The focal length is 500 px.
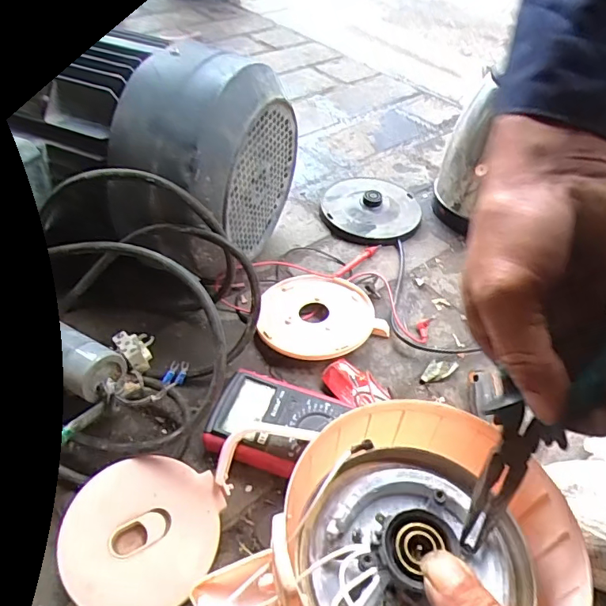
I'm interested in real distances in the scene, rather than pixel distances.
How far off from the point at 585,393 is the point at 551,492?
0.062m

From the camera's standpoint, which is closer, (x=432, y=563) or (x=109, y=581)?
(x=432, y=563)

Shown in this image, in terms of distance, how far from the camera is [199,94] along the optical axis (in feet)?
1.623

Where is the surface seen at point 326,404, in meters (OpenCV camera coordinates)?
(0.023, 0.101, 0.500)

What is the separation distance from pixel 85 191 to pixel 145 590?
15.30 inches

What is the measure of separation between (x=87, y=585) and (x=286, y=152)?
510 mm

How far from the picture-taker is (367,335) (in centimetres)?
59.3

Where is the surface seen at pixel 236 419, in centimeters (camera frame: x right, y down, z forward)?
(-8.9, 15.7, 67.2)

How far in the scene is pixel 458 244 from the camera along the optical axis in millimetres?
740

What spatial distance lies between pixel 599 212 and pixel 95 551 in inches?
16.79

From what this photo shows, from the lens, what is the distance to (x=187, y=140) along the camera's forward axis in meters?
0.481

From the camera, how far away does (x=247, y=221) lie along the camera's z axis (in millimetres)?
601

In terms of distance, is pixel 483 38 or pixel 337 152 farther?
pixel 483 38

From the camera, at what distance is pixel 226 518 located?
1.488 feet

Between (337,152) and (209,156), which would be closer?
(209,156)

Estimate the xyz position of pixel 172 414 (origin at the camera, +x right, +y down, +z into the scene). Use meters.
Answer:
(-0.136, 0.116, 0.524)

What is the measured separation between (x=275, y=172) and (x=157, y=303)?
222mm

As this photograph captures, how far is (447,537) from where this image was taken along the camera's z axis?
251mm

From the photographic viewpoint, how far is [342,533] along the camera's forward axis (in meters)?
0.270

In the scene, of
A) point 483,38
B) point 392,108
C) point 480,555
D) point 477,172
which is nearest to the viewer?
point 480,555

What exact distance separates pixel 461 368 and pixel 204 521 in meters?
0.324

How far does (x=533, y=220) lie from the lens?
0.738ft

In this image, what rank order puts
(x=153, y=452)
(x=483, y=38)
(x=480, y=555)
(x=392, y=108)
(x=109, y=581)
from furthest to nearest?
(x=483, y=38) > (x=392, y=108) > (x=153, y=452) > (x=109, y=581) > (x=480, y=555)
